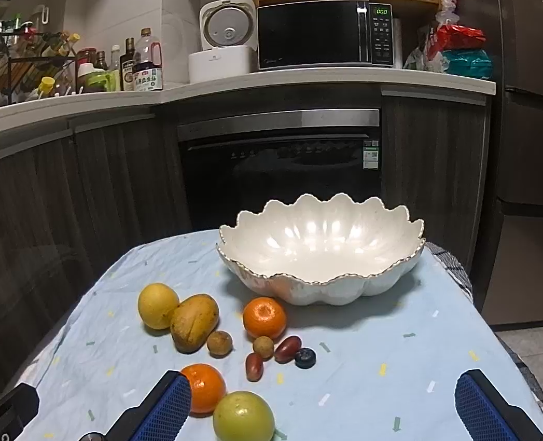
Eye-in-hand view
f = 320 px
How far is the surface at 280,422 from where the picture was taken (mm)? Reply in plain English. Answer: Approximately 221 mm.
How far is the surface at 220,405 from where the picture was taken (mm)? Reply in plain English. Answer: Approximately 203 mm.
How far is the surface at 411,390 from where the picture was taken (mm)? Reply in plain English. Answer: Approximately 226 mm.
